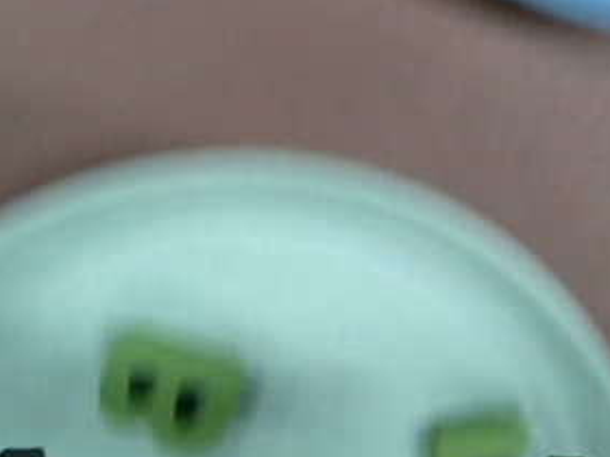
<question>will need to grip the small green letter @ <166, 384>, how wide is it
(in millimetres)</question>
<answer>approximately 22 mm</answer>
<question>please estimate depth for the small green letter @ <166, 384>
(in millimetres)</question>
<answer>approximately 192 mm</answer>
